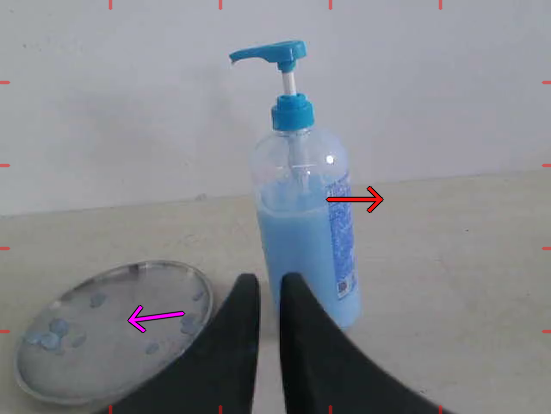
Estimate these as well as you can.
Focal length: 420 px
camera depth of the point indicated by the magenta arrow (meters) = 0.482
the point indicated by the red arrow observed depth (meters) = 0.662
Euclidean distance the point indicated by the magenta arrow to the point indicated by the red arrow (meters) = 0.397
